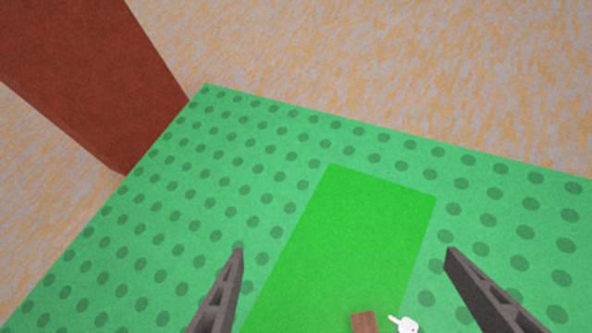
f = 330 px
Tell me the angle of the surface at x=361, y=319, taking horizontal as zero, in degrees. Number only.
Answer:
0
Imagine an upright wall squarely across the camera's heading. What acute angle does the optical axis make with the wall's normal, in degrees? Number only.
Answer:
55
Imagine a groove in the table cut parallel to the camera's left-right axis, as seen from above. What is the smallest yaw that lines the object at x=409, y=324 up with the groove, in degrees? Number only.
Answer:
33
